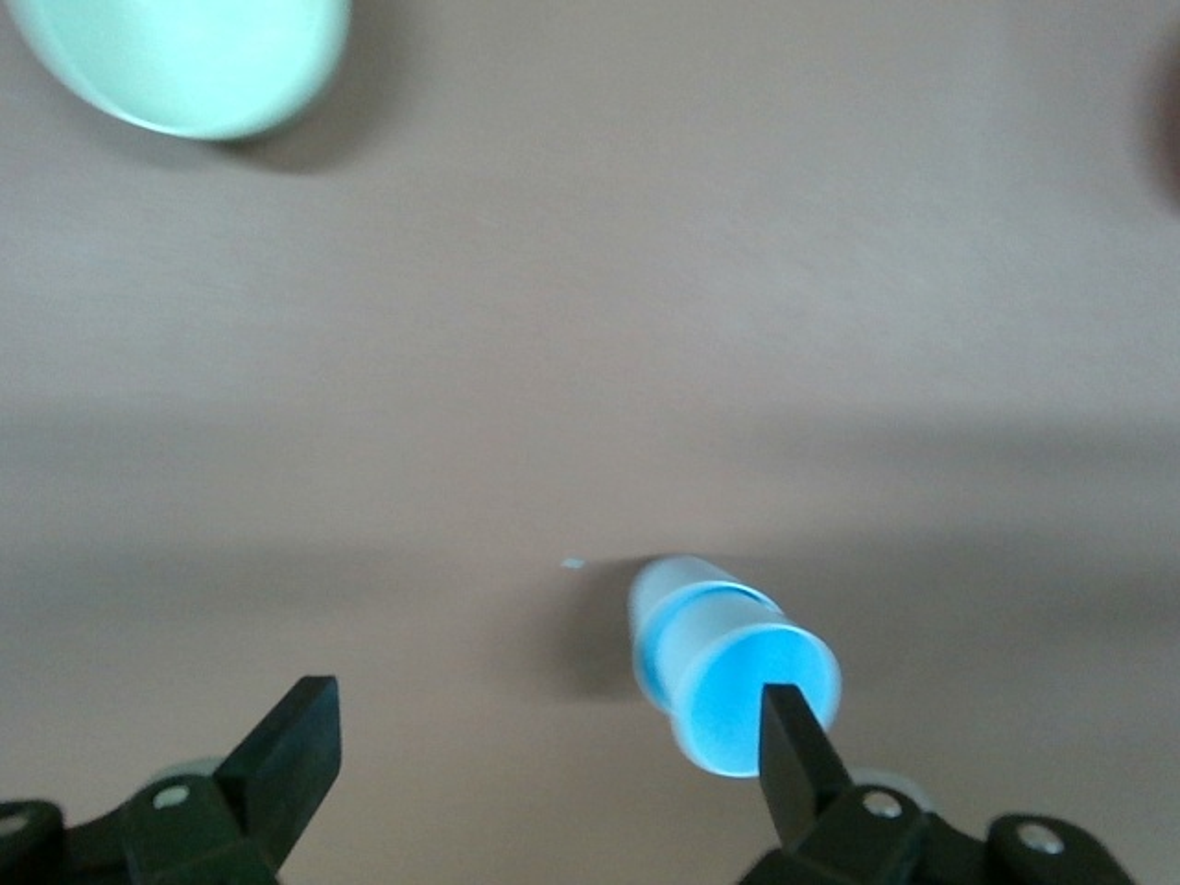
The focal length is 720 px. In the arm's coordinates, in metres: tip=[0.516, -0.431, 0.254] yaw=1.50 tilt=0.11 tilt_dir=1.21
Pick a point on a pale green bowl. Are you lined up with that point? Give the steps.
Pale green bowl: pixel (190, 69)
Spot straight below the gripper: (530, 505)
Error right in the picture ≈ -0.163 m
Error up in the picture ≈ 0.231 m
Picture right, in the arm's axes = (cos(yaw), sin(yaw)) = (cos(1.50), sin(1.50)) = (0.071, 0.997)
Picture up, in the arm's axes = (-sin(yaw), cos(yaw)) = (-0.997, 0.071)
Move = error right × picture right + error up × picture up = -0.163 × (0.071, 0.997) + 0.231 × (-0.997, 0.071) = (-0.242, -0.146) m
Goal = tip + move = (0.516, -0.431) + (-0.242, -0.146) = (0.274, -0.577) m
Length of the move = √((-0.242)² + (-0.146)²) = 0.283 m
Lined up (within 0.02 m)? 0.283 ≥ 0.02, so no
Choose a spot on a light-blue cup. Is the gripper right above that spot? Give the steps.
Light-blue cup: pixel (714, 640)
Spot straight below the gripper: (530, 505)
Error right in the picture ≈ 0.073 m
Error up in the picture ≈ -0.034 m
Picture right, in the arm's axes = (cos(yaw), sin(yaw)) = (cos(1.50), sin(1.50)) = (0.071, 0.997)
Picture up, in the arm's axes = (-sin(yaw), cos(yaw)) = (-0.997, 0.071)
Move = error right × picture right + error up × picture up = 0.073 × (0.071, 0.997) + (-0.034) × (-0.997, 0.071) = (0.039, 0.070) m
Goal = tip + move = (0.516, -0.431) + (0.039, 0.070) = (0.555, -0.361) m
Length of the move = √(0.039² + 0.070²) = 0.080 m
Lined up (within 0.02 m)? 0.080 ≥ 0.02, so no
